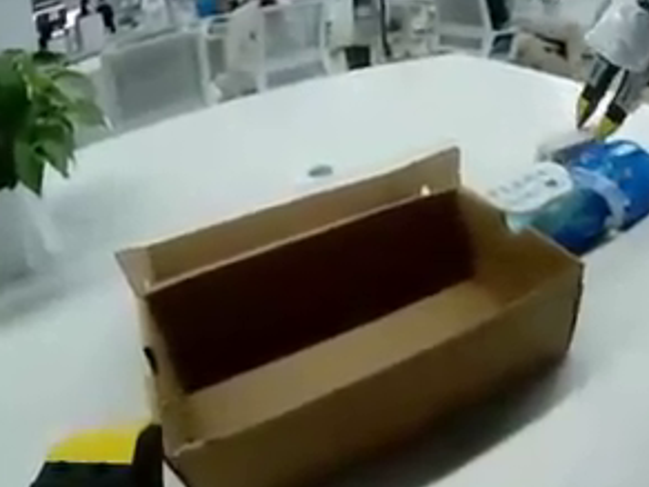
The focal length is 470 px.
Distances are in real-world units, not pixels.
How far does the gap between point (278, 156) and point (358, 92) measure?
1.206ft

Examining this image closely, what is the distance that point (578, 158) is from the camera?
49.7 centimetres

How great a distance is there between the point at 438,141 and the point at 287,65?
210.7cm

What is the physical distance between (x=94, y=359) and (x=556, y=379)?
1.391 ft

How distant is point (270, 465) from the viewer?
0.253 metres

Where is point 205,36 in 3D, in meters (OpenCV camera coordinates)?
(-0.532, -0.850, 1.811)

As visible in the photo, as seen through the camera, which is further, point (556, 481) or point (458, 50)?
point (458, 50)

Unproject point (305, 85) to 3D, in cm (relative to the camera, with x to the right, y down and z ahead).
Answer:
(-5.8, -40.5, 117.4)

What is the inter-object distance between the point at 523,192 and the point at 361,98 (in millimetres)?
644

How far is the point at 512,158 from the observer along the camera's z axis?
0.644 meters

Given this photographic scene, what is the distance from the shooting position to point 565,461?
0.846 feet

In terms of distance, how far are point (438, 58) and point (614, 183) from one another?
0.932 meters

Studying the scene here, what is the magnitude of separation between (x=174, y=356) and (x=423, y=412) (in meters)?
0.202

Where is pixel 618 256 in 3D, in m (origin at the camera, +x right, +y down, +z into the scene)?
(0.300, 0.016, 0.416)

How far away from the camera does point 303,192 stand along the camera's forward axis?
2.137 ft

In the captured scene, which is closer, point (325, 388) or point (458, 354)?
point (458, 354)

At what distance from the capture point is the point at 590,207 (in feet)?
1.387

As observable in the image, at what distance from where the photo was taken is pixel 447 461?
28.3cm

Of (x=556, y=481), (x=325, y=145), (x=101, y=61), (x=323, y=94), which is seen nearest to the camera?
(x=556, y=481)

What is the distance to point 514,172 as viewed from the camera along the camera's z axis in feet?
1.991

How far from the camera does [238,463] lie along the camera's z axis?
24.3 centimetres

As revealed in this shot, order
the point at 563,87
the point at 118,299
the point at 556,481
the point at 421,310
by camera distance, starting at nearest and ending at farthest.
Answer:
the point at 556,481 → the point at 421,310 → the point at 118,299 → the point at 563,87

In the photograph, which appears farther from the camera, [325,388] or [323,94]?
[323,94]
